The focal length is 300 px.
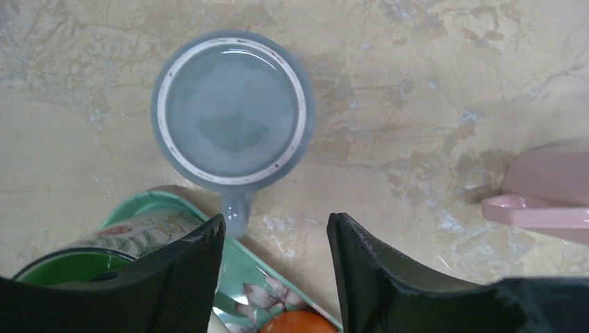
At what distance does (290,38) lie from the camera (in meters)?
0.264

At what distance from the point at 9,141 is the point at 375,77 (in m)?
0.327

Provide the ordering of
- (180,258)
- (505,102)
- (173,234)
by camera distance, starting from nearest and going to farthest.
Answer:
1. (180,258)
2. (173,234)
3. (505,102)

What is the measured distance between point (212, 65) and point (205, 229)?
10.8cm

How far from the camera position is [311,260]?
0.912 ft

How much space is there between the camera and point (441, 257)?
0.935 feet

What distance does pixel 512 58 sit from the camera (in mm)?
276

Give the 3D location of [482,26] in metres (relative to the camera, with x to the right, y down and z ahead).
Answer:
(0.169, -0.132, 0.273)

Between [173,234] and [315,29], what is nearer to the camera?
[173,234]

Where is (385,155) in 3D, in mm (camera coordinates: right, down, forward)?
(79, -13, 275)

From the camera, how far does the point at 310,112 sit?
0.186 meters

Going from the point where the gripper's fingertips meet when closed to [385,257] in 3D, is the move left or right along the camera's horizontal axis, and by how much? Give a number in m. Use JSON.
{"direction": "right", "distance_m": 0.034}

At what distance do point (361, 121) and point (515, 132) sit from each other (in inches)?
5.90

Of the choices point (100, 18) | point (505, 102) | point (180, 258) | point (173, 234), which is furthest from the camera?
point (505, 102)

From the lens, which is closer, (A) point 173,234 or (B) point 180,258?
(B) point 180,258

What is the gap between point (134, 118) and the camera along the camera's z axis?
26.1cm

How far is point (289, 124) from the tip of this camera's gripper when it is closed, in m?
0.066

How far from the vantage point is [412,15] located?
0.268 metres

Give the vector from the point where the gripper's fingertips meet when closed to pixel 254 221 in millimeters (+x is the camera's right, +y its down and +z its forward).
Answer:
(-33, 23, 124)

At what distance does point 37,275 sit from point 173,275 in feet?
0.401

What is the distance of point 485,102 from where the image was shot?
27.7cm

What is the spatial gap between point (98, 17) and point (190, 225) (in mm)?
197

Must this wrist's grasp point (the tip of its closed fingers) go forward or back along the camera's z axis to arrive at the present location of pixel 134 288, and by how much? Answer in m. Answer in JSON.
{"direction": "back", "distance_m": 0.081}

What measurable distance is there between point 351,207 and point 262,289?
0.111 meters

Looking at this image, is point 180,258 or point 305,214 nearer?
point 180,258

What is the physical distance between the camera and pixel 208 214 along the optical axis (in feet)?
0.886

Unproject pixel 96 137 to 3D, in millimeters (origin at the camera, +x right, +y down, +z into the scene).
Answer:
(-179, -28, 260)
